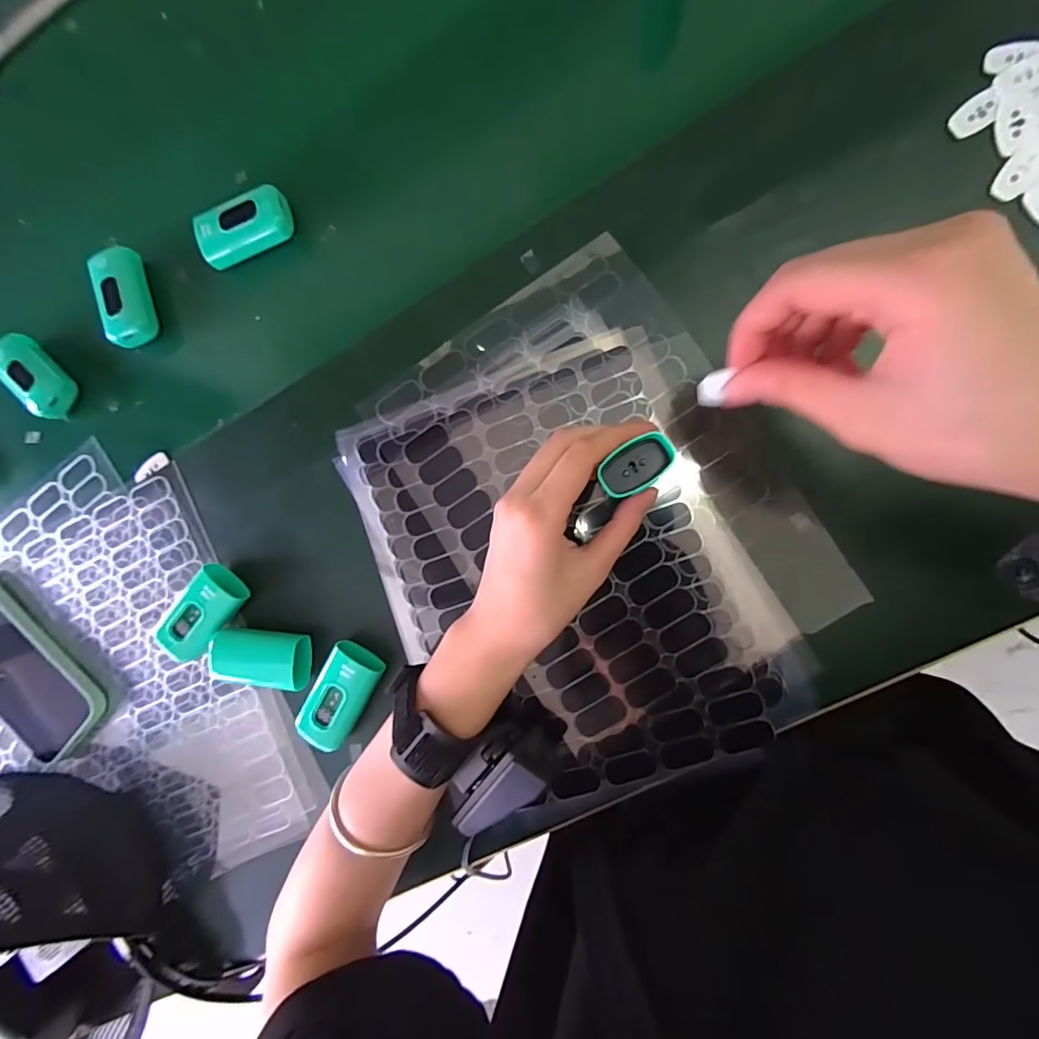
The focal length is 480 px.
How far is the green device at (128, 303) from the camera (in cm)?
36.1
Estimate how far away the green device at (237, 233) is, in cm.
34.4
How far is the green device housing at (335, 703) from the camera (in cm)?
32.2
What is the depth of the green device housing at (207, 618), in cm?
33.8
